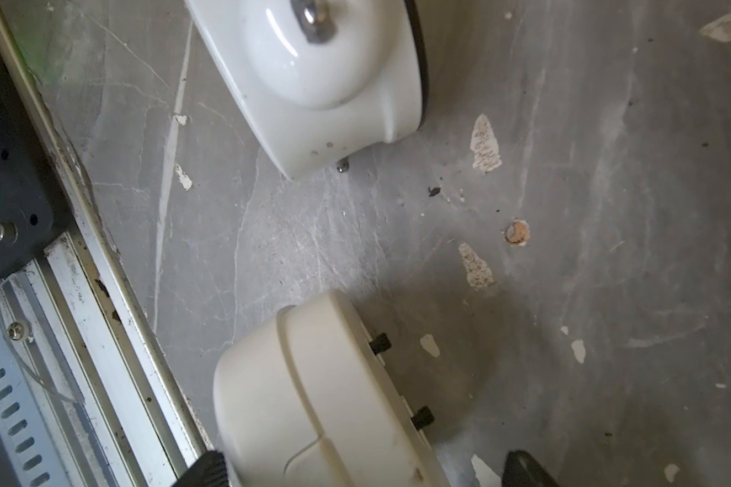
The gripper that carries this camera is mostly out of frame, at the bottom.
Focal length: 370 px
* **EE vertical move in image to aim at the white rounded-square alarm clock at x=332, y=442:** up
